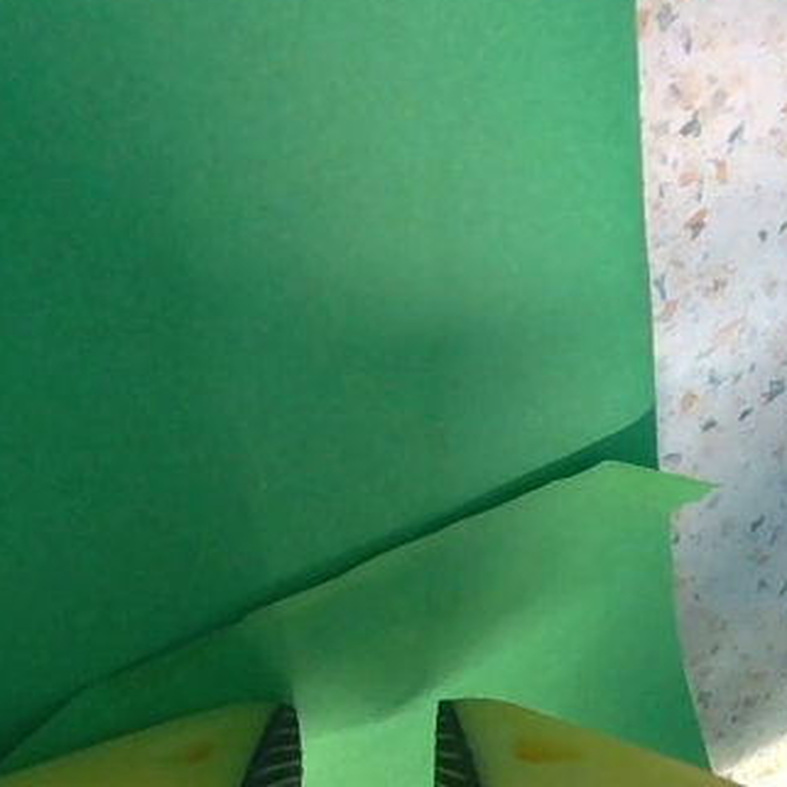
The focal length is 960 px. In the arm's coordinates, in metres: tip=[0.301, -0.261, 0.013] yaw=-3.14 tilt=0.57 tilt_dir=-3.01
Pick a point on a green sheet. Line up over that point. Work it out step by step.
Green sheet: at (104, 209)
Where the gripper would land: (345, 728)
Gap right in the image ≈ -0.019 m
Gap up in the image ≈ 0.054 m
Image right, in the arm's axes = (cos(yaw), sin(yaw)) = (cos(-3.14), sin(-3.14)) = (-1.000, -0.002)
Image up, in the arm's axes = (-sin(yaw), cos(yaw)) = (0.002, -1.000)
Move = gap right · image right + gap up · image up = -0.019 · (-1.000, -0.002) + 0.054 · (0.002, -1.000) = (0.019, -0.054) m
Goal = tip + move = (0.301, -0.261) + (0.019, -0.054) = (0.320, -0.315) m
Distance to move = √(0.019² + (-0.054)²) = 0.057 m
Lined up before moving (within 0.02 m)? 0.057 ≥ 0.02, so no
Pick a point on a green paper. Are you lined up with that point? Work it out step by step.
Green paper: at (533, 604)
Where the gripper would land: (345, 728)
Gap right in the image ≈ 0.023 m
Gap up in the image ≈ 0.007 m
Image right, in the arm's axes = (cos(yaw), sin(yaw)) = (cos(-3.14), sin(-3.14)) = (-1.000, -0.002)
Image up, in the arm's axes = (-sin(yaw), cos(yaw)) = (0.002, -1.000)
Move = gap right · image right + gap up · image up = 0.023 · (-1.000, -0.002) + 0.007 · (0.002, -1.000) = (-0.023, -0.007) m
Goal = tip + move = (0.301, -0.261) + (-0.023, -0.007) = (0.278, -0.268) m
Distance to move = √((-0.023)² + (-0.007)²) = 0.024 m
Lined up (within 0.02 m)? 0.024 ≥ 0.02, so no
